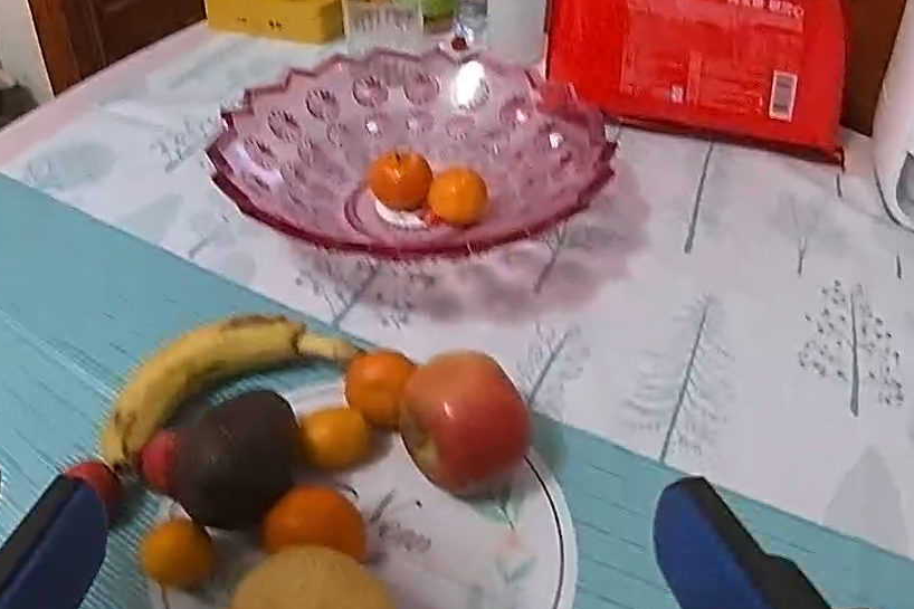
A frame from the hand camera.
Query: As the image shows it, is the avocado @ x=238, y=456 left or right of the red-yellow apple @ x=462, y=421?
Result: left
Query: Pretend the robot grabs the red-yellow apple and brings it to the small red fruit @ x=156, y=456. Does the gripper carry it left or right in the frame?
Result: left
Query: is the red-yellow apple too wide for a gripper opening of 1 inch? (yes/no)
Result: Yes.
